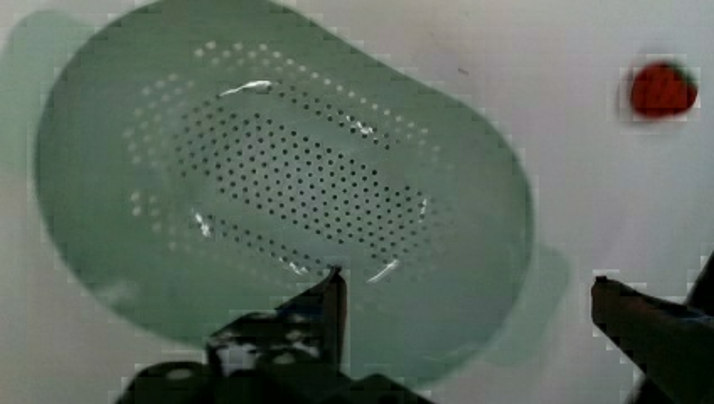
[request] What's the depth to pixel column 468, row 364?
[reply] Approx. 0.32 metres.
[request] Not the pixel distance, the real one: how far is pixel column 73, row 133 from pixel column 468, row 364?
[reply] Approx. 0.26 metres.
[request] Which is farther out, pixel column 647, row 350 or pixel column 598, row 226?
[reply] Pixel column 598, row 226.
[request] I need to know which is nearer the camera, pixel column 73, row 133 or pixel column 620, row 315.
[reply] Pixel column 620, row 315.
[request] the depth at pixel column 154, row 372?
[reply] Approx. 0.10 metres.
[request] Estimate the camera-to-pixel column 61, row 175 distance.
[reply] Approx. 0.27 metres.
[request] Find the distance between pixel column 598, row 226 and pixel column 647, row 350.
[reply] Approx. 0.19 metres.
